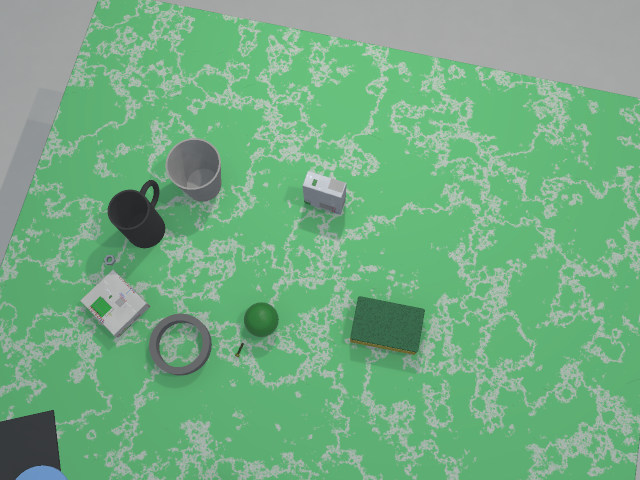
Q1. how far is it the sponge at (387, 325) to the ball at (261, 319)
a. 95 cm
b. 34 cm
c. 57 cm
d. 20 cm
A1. d

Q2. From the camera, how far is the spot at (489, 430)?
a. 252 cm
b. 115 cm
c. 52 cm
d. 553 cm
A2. b

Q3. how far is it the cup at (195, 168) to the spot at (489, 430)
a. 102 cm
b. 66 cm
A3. b

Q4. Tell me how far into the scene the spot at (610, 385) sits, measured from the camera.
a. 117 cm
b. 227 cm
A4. a

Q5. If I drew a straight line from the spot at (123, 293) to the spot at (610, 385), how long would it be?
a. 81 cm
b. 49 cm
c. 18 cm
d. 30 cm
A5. a

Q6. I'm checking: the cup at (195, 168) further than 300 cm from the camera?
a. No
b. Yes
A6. a

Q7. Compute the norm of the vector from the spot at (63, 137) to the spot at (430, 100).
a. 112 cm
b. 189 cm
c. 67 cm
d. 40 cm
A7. c

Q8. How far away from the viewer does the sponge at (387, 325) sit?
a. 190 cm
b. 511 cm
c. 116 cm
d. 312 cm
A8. c

